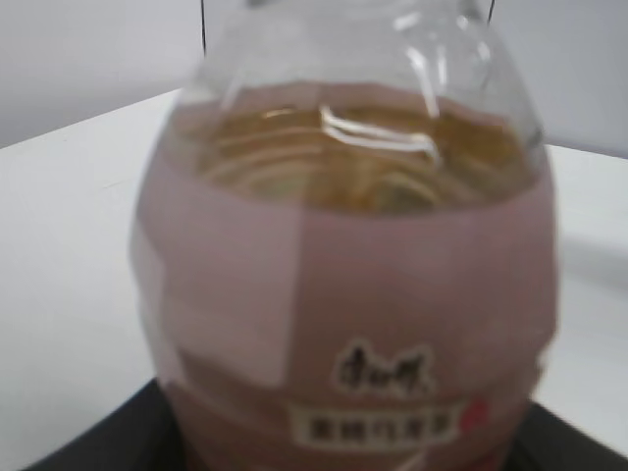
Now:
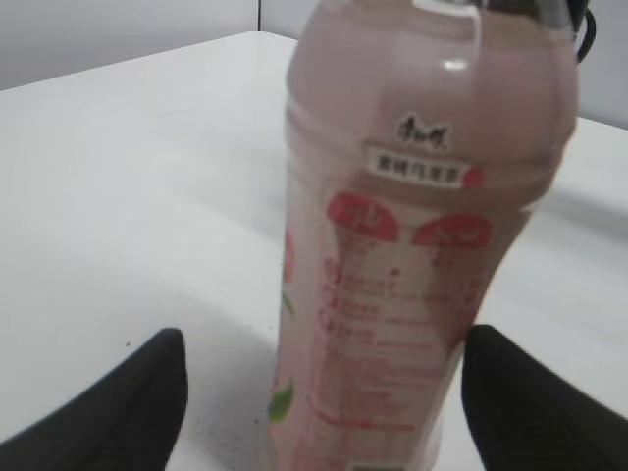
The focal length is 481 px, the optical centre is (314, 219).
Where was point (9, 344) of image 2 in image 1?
out of view
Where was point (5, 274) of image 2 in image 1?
out of view
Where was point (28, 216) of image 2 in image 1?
out of view
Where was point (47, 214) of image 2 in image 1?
out of view
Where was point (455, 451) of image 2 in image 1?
out of view
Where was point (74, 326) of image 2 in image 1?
out of view
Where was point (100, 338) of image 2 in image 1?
out of view
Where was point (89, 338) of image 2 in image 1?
out of view
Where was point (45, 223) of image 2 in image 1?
out of view
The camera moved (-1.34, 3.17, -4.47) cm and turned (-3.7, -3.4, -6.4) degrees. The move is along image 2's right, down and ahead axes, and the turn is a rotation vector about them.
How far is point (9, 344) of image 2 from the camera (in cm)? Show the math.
Same point in image 1: out of view, so can't triangulate
Estimated depth: about 21.7 cm
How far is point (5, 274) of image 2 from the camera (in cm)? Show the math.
Same point in image 1: out of view, so can't triangulate
Estimated depth: about 25.2 cm
